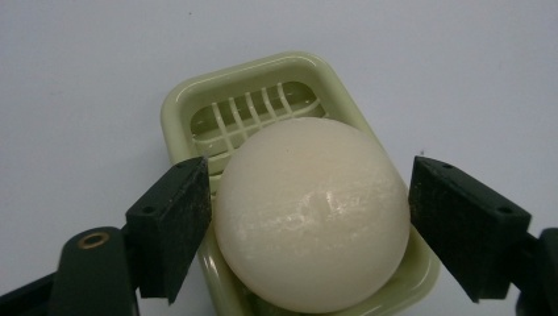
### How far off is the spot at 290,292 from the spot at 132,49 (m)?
0.178 m

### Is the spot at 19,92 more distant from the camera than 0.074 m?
yes

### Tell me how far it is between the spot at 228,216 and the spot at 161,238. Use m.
0.021 m

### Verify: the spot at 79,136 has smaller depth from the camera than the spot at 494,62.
yes

